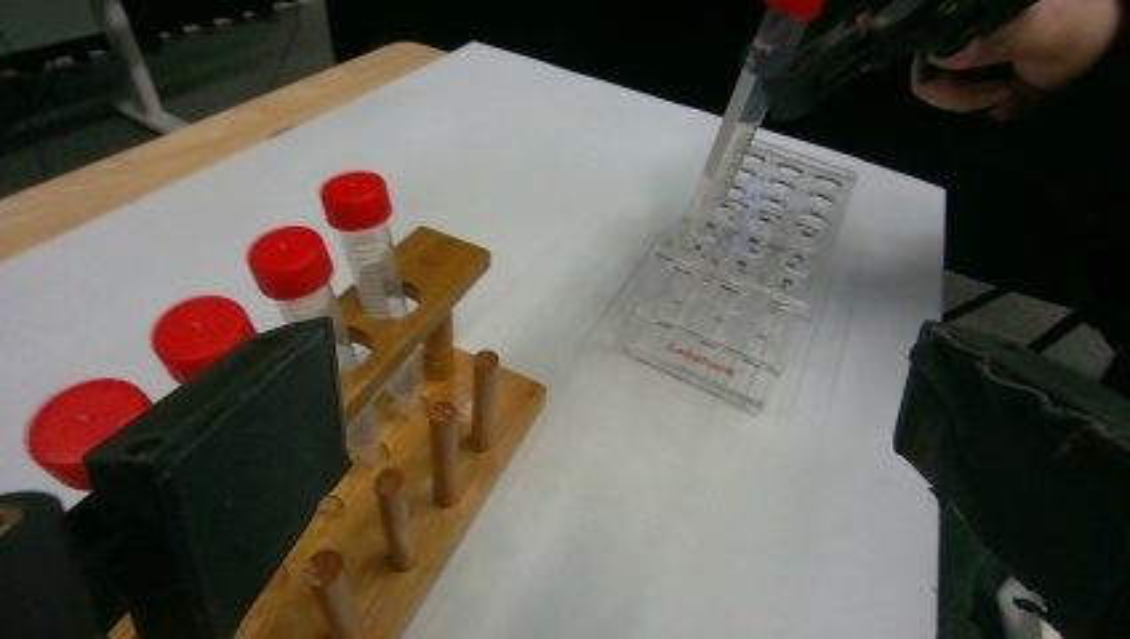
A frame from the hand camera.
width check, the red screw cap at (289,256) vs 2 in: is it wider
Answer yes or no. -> No
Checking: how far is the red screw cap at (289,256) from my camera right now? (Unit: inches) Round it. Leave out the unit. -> 6
